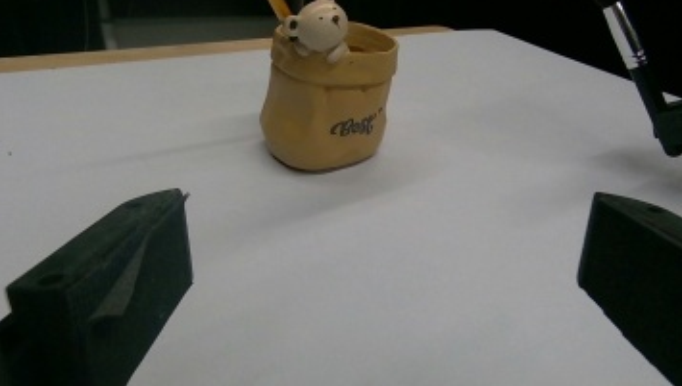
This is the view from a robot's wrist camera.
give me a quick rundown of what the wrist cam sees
A tan sack-shaped holder with a small pale bear figure on its rim sits on a white tabletop, with something orange sticking out of it. Two dark gripper fingers are spread apart in the foreground. A dark object with a silver band comes in at the upper right, and the background is mostly dark.
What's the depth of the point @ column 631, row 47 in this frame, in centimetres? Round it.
27
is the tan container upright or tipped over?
upright
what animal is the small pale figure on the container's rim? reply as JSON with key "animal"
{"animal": "bear"}
